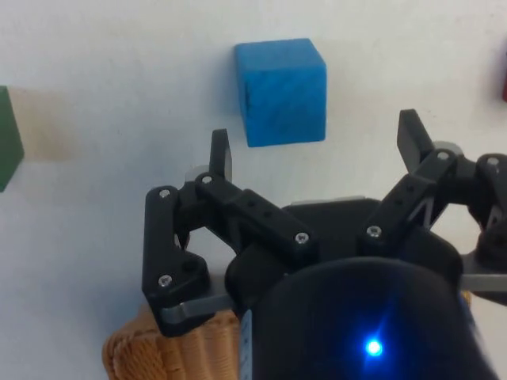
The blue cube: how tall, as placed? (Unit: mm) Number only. 55
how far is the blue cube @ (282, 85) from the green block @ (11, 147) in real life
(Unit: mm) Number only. 181
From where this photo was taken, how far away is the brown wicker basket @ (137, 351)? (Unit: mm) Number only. 409
